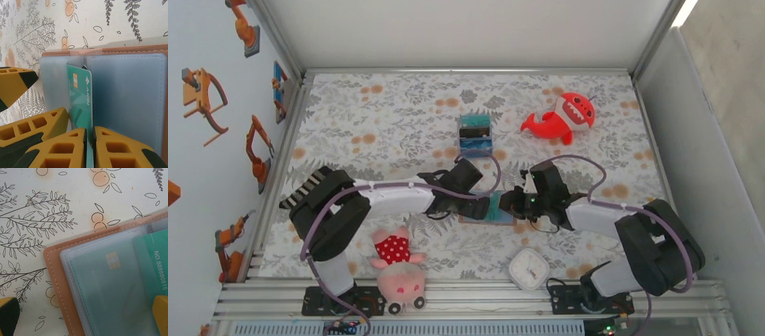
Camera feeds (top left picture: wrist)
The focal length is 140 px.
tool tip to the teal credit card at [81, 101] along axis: 1.4 cm
